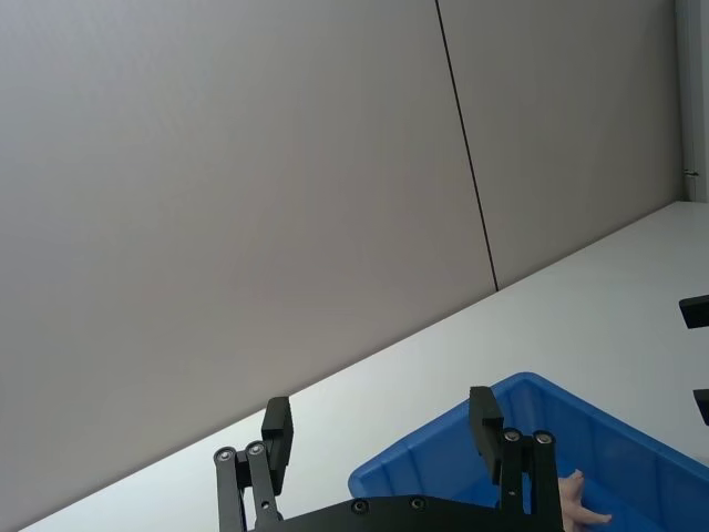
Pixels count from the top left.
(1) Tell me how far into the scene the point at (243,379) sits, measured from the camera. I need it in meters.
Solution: 0.576 metres
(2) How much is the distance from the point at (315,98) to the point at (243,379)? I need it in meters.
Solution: 0.370 metres
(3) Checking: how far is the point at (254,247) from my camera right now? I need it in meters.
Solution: 0.547 metres
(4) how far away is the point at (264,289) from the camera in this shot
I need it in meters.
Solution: 0.564 metres
